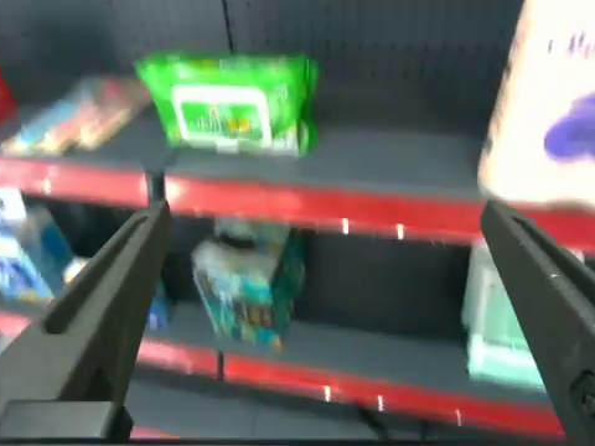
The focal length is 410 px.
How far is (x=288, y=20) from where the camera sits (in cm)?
62.6

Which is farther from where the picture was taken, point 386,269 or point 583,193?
point 386,269

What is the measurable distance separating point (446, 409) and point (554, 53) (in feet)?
1.859

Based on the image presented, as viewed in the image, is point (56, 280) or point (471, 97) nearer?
point (471, 97)

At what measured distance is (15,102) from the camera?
63.5 cm

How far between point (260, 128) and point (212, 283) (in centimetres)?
28.6

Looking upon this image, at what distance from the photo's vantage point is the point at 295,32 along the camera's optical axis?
2.070ft

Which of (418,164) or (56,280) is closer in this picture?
(418,164)

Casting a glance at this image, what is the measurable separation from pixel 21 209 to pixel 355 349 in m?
0.644

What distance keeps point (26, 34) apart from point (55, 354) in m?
0.865

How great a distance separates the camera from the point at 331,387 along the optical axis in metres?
0.699

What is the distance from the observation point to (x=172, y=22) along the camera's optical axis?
661 millimetres

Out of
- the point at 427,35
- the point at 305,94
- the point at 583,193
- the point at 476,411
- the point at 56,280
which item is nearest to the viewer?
the point at 583,193

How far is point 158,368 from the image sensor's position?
106.9 cm

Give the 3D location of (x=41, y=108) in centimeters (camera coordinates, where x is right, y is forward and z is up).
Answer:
(-38.8, 61.7, 17.4)

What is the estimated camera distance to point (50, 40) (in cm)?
72.3

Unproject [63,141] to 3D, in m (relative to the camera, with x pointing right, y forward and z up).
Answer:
(-0.303, 0.527, 0.105)

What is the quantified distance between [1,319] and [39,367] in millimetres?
912

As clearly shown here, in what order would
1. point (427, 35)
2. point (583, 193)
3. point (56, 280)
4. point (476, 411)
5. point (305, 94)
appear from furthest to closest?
point (56, 280)
point (476, 411)
point (427, 35)
point (305, 94)
point (583, 193)

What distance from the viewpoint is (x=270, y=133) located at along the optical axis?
0.480 m

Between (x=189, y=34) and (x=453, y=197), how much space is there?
0.505 metres

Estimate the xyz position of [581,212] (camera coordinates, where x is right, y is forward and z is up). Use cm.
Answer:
(28.1, 39.8, 1.0)

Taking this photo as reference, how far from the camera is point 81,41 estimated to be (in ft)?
2.333
